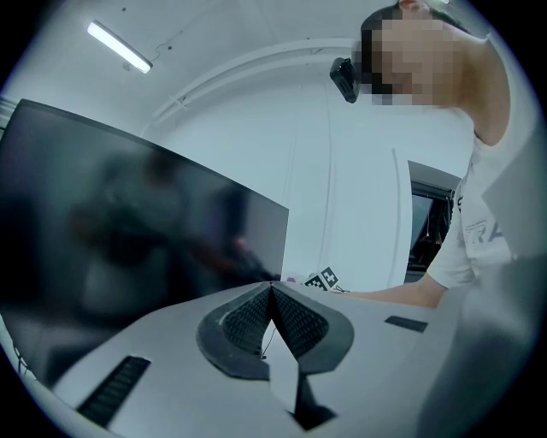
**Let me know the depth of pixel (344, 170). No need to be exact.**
roughly 0.86 m

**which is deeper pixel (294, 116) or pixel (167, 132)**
pixel (167, 132)

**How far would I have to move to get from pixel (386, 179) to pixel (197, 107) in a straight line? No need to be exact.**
roughly 3.02 m

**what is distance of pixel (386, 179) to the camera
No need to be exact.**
roughly 0.73 m

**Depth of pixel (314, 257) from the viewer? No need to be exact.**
roughly 0.87 m

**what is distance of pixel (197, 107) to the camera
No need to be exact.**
roughly 1.76 m

